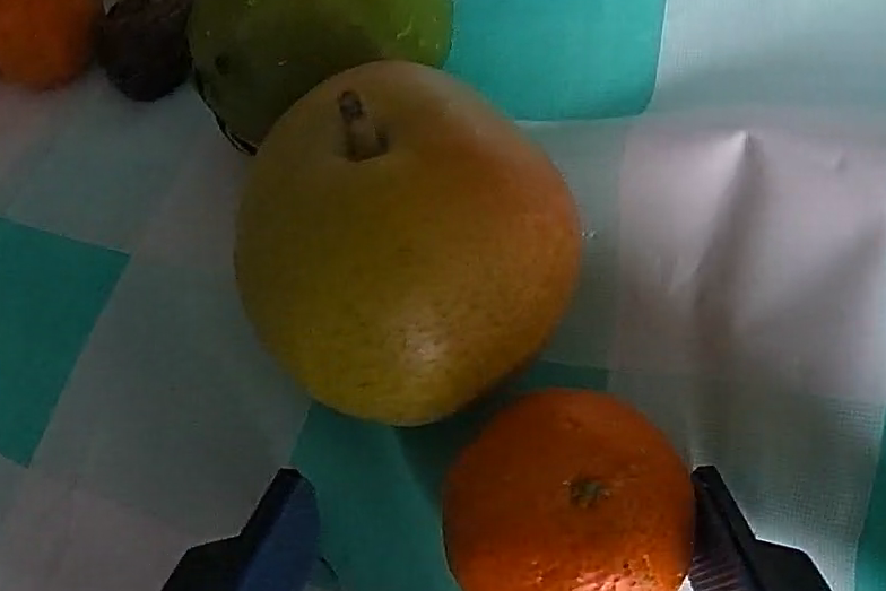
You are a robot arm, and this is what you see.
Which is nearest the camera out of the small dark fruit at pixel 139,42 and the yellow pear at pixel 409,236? the yellow pear
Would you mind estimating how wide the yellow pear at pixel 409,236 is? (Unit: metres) 0.054 metres
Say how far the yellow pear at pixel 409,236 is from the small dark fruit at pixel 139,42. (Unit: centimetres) 13.0 centimetres
